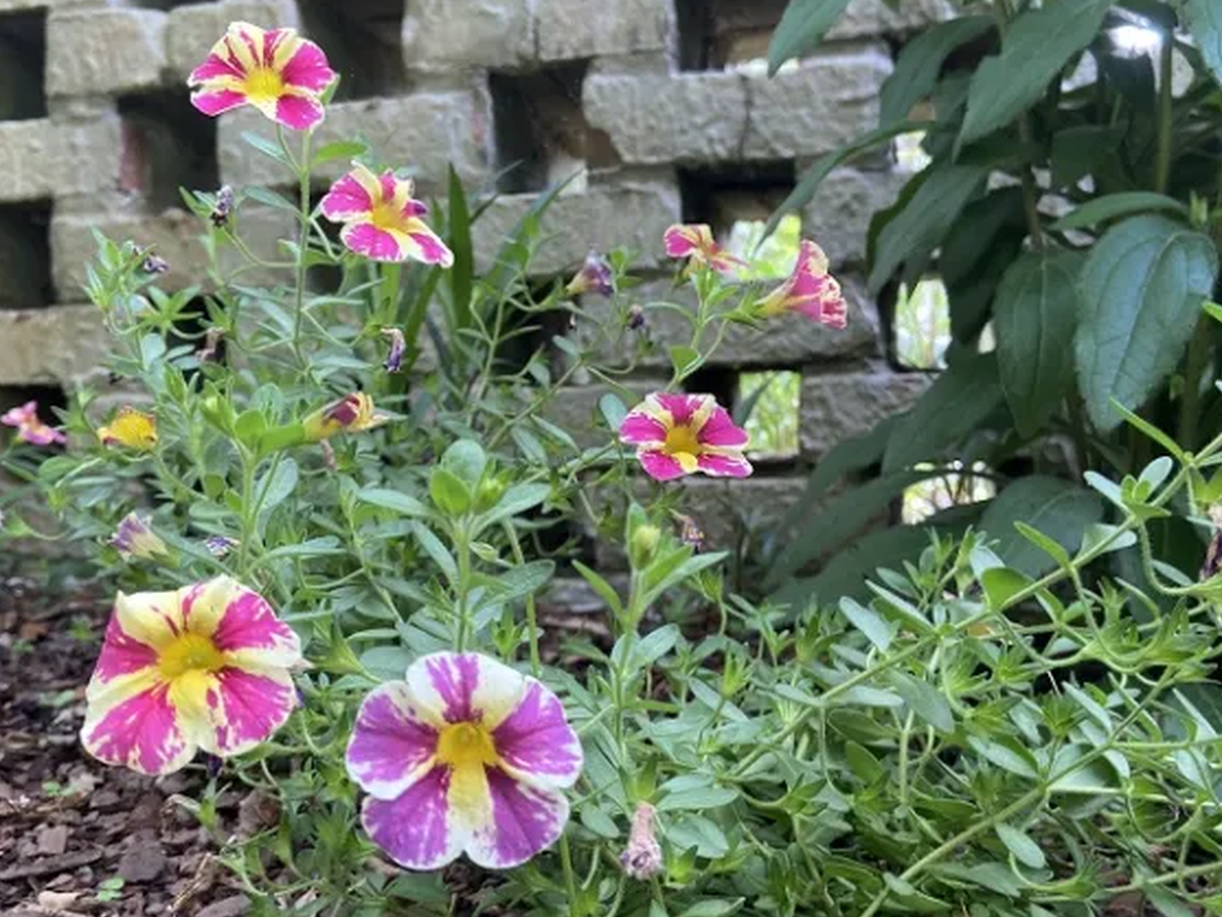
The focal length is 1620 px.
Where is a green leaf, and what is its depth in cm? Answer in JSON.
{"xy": [1137, 310], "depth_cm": 74.4}
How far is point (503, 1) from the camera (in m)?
1.07
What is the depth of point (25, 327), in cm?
116.6
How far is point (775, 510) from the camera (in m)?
1.05
